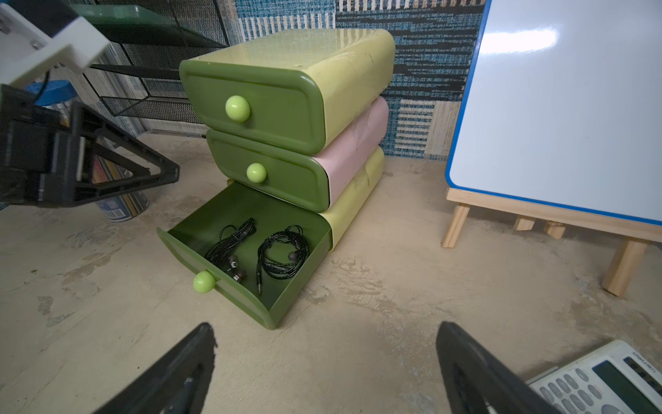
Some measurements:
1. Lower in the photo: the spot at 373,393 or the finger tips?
The spot at 373,393 is lower in the photo.
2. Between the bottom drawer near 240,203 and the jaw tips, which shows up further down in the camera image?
The jaw tips are further down in the camera image.
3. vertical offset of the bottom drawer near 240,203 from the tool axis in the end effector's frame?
The gripper should go 3.8 inches down.
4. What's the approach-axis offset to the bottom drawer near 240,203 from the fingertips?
12.3 inches in the pointing direction.
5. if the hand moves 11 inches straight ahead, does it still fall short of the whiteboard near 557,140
no
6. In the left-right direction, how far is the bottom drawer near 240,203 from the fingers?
From here, 6.3 inches to the left.
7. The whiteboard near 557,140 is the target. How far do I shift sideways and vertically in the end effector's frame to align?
It's 9.8 inches to the right and 1.3 inches up in the gripper's frame.
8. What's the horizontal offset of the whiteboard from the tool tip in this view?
Maybe 9.8 inches to the right.
